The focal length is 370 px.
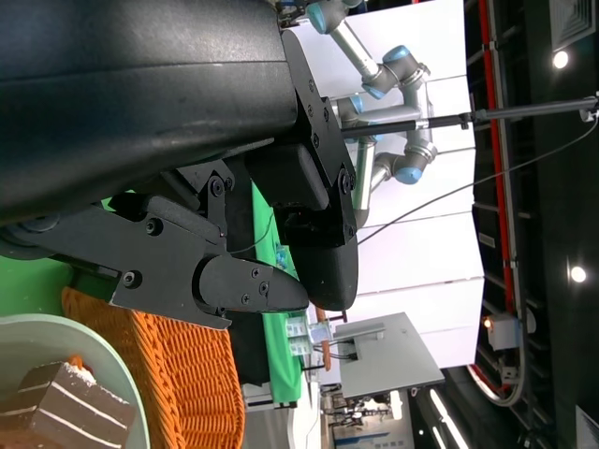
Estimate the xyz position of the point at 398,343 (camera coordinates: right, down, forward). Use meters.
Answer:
(0.379, 0.484, 1.493)

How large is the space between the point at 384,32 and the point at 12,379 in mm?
2105

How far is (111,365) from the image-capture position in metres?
0.218

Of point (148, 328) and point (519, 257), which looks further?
point (519, 257)

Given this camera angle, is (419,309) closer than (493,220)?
Yes

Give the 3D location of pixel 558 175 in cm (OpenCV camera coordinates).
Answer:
(253.8, -50.3, 363.2)

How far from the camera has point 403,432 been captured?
5.609 metres

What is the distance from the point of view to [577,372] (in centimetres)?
381.4

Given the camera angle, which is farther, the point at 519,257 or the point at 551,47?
the point at 519,257

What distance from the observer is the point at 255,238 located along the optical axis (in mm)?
903

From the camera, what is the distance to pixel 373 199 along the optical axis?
212.5cm

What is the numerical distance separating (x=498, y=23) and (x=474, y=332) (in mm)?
3653

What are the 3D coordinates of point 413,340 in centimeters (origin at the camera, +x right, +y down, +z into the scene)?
(44.1, 47.0, 149.5)

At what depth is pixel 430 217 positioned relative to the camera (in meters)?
2.144

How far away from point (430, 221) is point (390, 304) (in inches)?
22.38

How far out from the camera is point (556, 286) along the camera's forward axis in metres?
3.915

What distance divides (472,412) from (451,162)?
4.974 metres

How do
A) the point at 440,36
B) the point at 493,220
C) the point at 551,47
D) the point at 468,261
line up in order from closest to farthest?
the point at 440,36, the point at 468,261, the point at 551,47, the point at 493,220

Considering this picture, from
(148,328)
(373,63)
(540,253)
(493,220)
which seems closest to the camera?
(148,328)

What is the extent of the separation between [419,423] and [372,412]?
2.642 feet

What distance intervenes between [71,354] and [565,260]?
4.519 metres

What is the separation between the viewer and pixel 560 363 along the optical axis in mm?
4058

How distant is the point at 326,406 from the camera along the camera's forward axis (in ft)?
17.490
